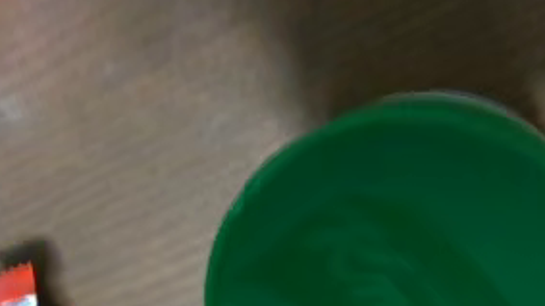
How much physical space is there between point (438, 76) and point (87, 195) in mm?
113

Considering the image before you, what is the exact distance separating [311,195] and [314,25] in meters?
0.093

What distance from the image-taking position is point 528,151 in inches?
3.26

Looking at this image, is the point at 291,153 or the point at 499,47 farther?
the point at 499,47

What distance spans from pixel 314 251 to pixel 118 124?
119 millimetres

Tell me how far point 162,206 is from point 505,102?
0.105 m

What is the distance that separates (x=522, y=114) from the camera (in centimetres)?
16.0

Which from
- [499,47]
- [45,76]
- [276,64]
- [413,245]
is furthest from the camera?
[45,76]

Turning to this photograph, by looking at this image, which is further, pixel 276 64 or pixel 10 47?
pixel 10 47

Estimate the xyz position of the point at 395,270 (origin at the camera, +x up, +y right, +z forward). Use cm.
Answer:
(-1.7, 1.8, 8.9)

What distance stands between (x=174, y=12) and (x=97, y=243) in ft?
0.247

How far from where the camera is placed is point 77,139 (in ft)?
0.667

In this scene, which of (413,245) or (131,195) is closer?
(413,245)

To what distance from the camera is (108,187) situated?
0.662ft

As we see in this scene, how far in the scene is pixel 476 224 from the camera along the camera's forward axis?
85mm

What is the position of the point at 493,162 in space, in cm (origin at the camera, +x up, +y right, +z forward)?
(-0.1, 3.1, 8.4)

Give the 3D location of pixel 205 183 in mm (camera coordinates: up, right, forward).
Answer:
(-9, -19, 192)

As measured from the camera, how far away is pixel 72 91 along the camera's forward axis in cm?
20.2

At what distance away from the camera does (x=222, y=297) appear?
0.326ft

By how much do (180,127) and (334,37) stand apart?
0.174ft

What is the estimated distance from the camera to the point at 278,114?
182 millimetres

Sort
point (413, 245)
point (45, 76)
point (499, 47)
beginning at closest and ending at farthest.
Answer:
point (413, 245) → point (499, 47) → point (45, 76)

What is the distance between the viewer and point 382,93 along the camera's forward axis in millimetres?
172
